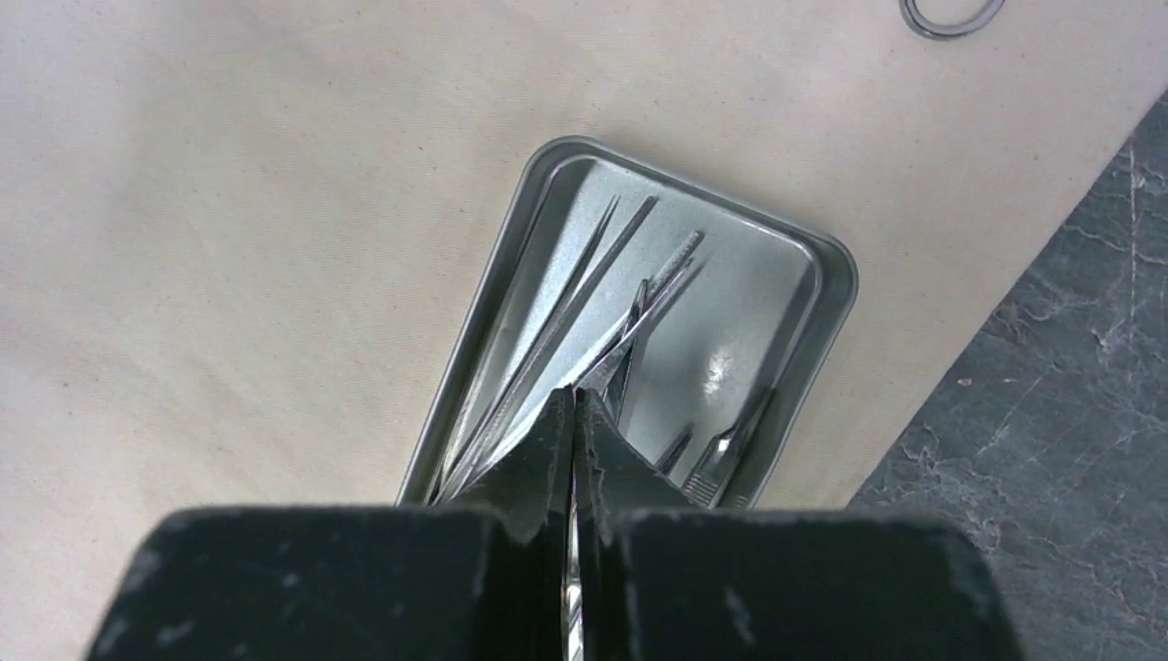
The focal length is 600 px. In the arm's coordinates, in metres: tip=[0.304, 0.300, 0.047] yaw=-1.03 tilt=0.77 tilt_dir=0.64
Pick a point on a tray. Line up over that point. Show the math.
Tray: pixel (736, 347)
Where the gripper would land: (586, 374)
Offset right in the picture ≈ 0.045 m
Offset up in the picture ≈ 0.009 m
Picture right, in the arm's axes = (cos(yaw), sin(yaw)) = (cos(-1.03), sin(-1.03)) = (0.515, -0.857)
Picture up, in the arm's axes = (-sin(yaw), cos(yaw)) = (0.857, 0.515)
Move = offset right × picture right + offset up × picture up = 0.045 × (0.515, -0.857) + 0.009 × (0.857, 0.515) = (0.031, -0.034) m
Goal = tip + move = (0.304, 0.300) + (0.031, -0.034) = (0.335, 0.266) m
Length of the move = √(0.031² + (-0.034)²) = 0.046 m
Lined up before the move (within 0.02 m)? 0.046 ≥ 0.02, so no
